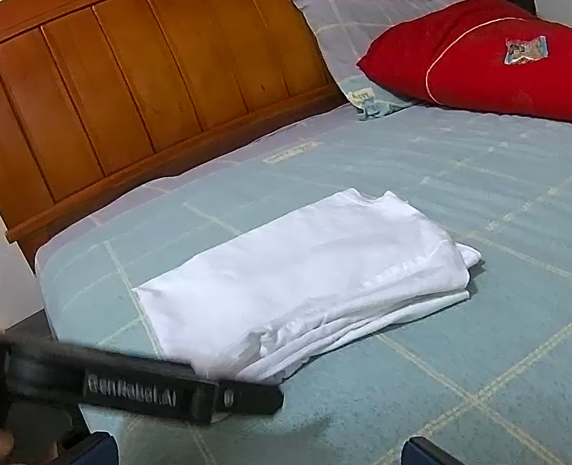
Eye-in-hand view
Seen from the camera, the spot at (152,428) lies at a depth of 31.5 cm.
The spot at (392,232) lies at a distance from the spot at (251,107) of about 80.8 cm.
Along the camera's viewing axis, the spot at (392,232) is 43.5 cm out.
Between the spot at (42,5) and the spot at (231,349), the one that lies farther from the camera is the spot at (42,5).
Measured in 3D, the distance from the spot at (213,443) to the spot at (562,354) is 21.9 cm.
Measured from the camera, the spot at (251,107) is 116.6 cm away.
